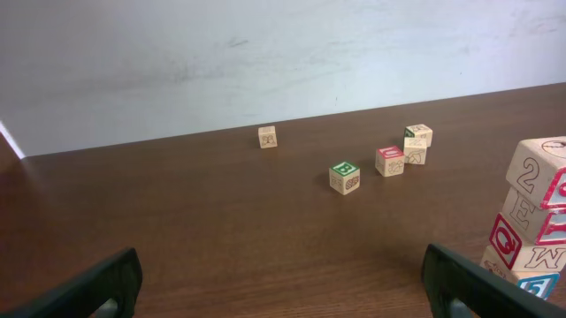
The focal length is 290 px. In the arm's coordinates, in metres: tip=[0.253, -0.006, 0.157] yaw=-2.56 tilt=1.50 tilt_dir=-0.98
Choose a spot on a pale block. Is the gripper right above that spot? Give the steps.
Pale block: pixel (537, 168)
Spot straight below the gripper: below the picture
Gap right in the picture: about 0.144 m
Gap up in the picture: about 0.073 m
Picture right, in the arm's axes = (cos(yaw), sin(yaw)) = (cos(-2.56), sin(-2.56)) = (-0.836, -0.549)
Picture up, in the arm's axes = (-sin(yaw), cos(yaw)) = (0.549, -0.836)
Move = gap right * picture right + gap up * picture up = 0.144 * (-0.836, -0.549) + 0.073 * (0.549, -0.836) = (-0.080, -0.140) m
Goal = tip + move = (0.253, -0.006) + (-0.080, -0.140) = (0.173, -0.146) m
Distance to move = sqrt((-0.080)^2 + (-0.140)^2) = 0.161 m
Lined up (within 0.02 m)? 0.161 >= 0.02, so no
